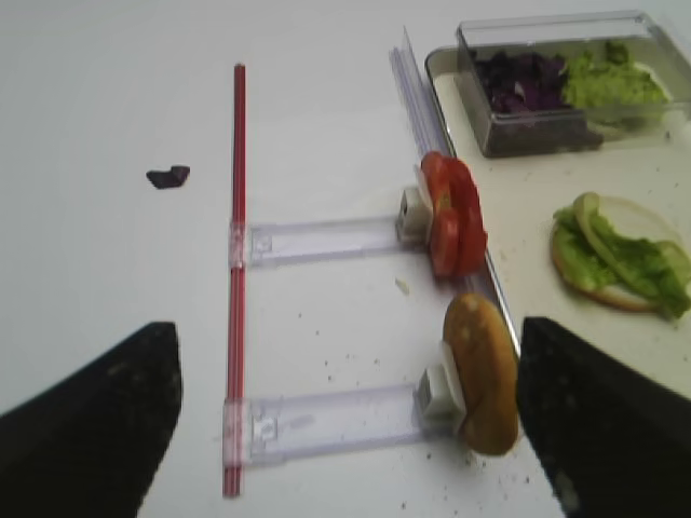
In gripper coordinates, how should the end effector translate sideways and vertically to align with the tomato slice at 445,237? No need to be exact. The sideways and vertical offset from the gripper's axis to the tomato slice at 445,237 is 7 cm right and 6 cm down.
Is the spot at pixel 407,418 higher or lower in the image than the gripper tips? The spot at pixel 407,418 is lower in the image.
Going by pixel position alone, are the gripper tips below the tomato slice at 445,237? Yes.
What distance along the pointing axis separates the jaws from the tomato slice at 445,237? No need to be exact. For the fingertips to be even with the tomato slice at 445,237, the arm must advance 23 cm.
